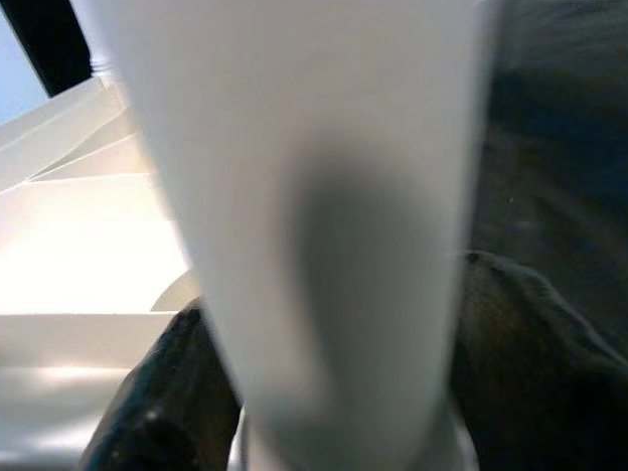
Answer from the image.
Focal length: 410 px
### camera to point [172, 371] distance pls
1: 3.6 cm
2: 6.2 cm
3: 2.2 cm
2

### What's the depth to point [508, 352]?
1: 6.4 cm
2: 9.3 cm
1

### Please give distance of point [172, 371] from point [517, 351].
1: 3.2 cm
2: 5.3 cm
2

### Estimate how far from the lens point [223, 365] is.
1: 10.7 cm
2: 17.1 cm
3: 6.8 cm
4: 27.2 cm
3

### How far away does point [517, 351] sit from the point where this was shot?
1: 2.9 cm
2: 6.3 cm
3: 1.4 cm
2

### Where along the depth axis is point [520, 297], counting from the camera?
1: 0.8 cm
2: 3.2 cm
3: 6.6 cm
4: 1.6 cm
3

### dist point [508, 352] to point [451, 421]?
1: 1.6 cm
2: 4.8 cm
3: 2.8 cm
1

### If I'm looking through this camera, how far away is point [230, 372]?
1: 6.7 cm
2: 13.1 cm
1

